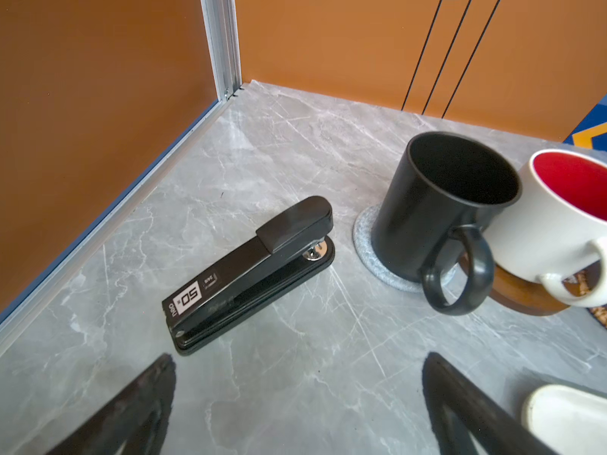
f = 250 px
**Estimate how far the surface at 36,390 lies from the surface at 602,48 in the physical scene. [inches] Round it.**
Somewhere around 28 inches.

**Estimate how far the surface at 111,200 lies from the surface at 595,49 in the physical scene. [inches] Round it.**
Somewhere around 27 inches.

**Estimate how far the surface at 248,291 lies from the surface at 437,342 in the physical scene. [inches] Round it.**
Somewhere around 6 inches.

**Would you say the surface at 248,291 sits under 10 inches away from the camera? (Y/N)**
Y

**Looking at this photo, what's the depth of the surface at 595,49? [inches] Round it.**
Estimated at 14 inches.

